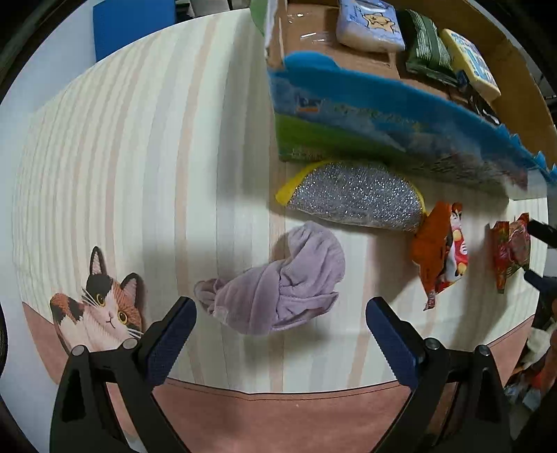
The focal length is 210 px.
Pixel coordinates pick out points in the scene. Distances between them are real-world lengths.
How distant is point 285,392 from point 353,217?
0.222m

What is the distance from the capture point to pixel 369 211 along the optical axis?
17.3cm

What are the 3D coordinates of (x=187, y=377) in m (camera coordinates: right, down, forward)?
(-0.118, 0.181, 0.214)

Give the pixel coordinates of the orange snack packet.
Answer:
[440, 254]

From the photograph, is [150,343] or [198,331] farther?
[198,331]

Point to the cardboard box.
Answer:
(348, 45)

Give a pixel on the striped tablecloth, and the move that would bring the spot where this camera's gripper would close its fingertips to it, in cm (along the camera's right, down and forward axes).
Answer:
(146, 167), offset (-14.9, -11.2, 6.9)

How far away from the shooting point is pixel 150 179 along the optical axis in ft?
0.658

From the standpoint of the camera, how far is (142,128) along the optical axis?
19.7 cm

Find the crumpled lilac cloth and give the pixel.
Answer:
[282,282]

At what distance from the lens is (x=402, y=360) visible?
0.066 meters

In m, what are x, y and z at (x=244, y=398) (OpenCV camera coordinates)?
(-0.045, 0.207, 0.217)

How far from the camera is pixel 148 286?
0.679 ft

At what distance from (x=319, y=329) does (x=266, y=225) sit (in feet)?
0.397

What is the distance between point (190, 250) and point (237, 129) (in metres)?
0.132

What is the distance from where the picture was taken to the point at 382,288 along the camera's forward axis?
20.6cm

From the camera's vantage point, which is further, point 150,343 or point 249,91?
point 249,91

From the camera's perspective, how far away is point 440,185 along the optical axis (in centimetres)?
19.2

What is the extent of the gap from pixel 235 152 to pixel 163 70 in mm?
179

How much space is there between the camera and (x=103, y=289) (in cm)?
20.3
